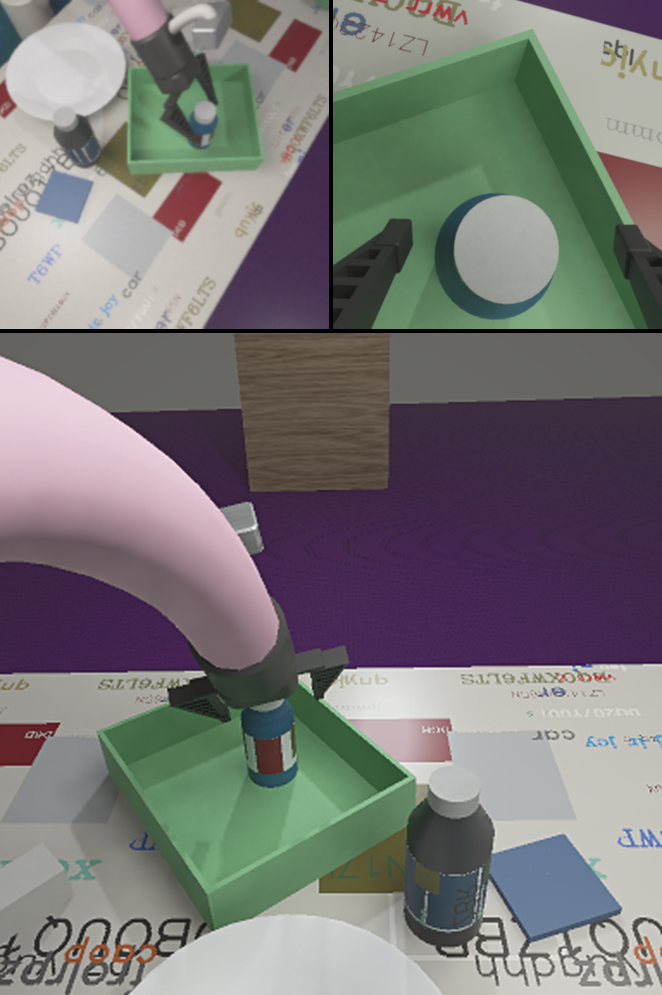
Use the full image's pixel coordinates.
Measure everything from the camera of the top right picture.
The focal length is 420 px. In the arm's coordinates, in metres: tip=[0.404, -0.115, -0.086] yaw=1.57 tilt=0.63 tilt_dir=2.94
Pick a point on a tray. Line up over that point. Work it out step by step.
Tray: pixel (404, 165)
Going straight down, the gripper lands at: (508, 238)
Gap right in the picture ≈ -0.047 m
Gap up in the picture ≈ 0.040 m
Picture right, in the arm's axes = (cos(yaw), sin(yaw)) = (cos(1.57), sin(1.57)) = (0.001, 1.000)
Picture up, in the arm's axes = (-sin(yaw), cos(yaw)) = (-1.000, 0.001)
Move = gap right * picture right + gap up * picture up = -0.047 * (0.001, 1.000) + 0.040 * (-1.000, 0.001) = (-0.040, -0.047) m
Target = tip + move = (0.404, -0.115) + (-0.040, -0.047) = (0.364, -0.162) m
Length of the move = sqrt((-0.040)^2 + (-0.047)^2) = 0.062 m
Lined up before the move (within 0.02 m)? 0.062 >= 0.02, so no
